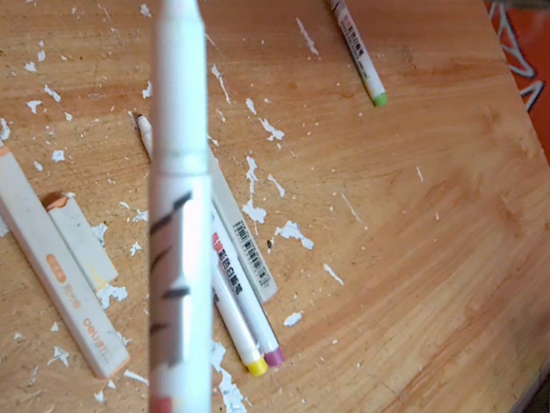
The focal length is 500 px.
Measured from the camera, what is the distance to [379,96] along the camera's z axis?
40.1 cm

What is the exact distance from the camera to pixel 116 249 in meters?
0.211

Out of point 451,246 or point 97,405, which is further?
point 451,246

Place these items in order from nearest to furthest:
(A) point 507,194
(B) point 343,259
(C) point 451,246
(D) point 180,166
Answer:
(D) point 180,166 < (B) point 343,259 < (C) point 451,246 < (A) point 507,194

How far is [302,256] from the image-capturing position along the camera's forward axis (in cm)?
30.0

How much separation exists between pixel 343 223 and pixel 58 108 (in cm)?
19.5

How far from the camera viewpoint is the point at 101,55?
231 mm

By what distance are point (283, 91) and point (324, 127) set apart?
0.041 meters

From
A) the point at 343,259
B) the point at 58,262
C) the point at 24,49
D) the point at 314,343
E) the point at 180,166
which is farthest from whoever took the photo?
the point at 343,259

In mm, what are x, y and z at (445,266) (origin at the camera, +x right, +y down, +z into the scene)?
(123, 43, 417)

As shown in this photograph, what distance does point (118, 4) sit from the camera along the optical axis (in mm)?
247

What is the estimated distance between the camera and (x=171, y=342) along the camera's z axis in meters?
0.073

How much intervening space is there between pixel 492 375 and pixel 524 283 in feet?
0.389

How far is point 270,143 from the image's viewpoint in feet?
1.003

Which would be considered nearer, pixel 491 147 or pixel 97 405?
pixel 97 405

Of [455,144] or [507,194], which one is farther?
[507,194]

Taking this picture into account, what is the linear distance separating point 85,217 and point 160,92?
0.481 feet

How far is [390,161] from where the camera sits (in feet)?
1.315

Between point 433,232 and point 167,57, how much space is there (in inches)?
14.57

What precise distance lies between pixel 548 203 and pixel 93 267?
0.549 m

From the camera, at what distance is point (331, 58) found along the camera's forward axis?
38.0 cm

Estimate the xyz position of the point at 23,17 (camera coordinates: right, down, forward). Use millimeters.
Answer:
(-113, -80, 205)

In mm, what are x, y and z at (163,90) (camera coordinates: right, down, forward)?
(-17, -16, 73)
